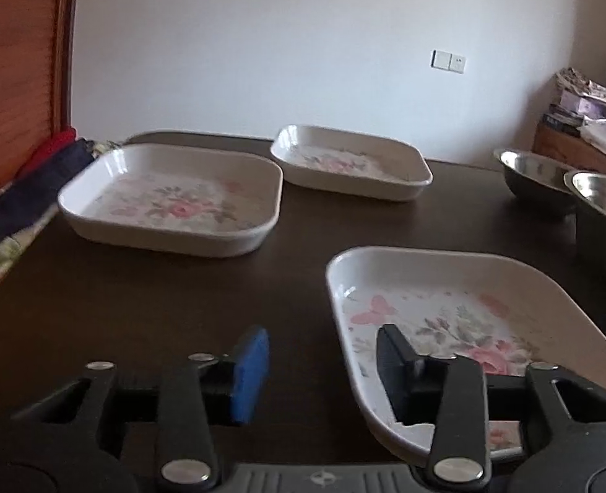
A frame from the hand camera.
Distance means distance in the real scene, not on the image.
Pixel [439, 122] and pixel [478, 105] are 0.223 meters apart.
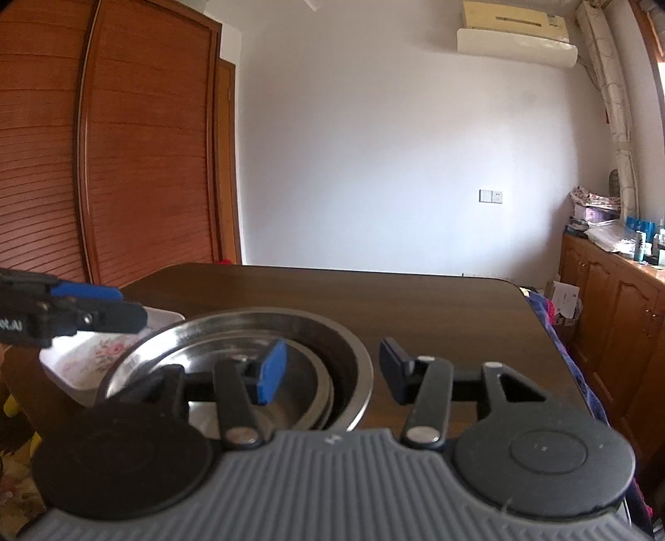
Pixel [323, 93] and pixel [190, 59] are 1.118 meters apart.
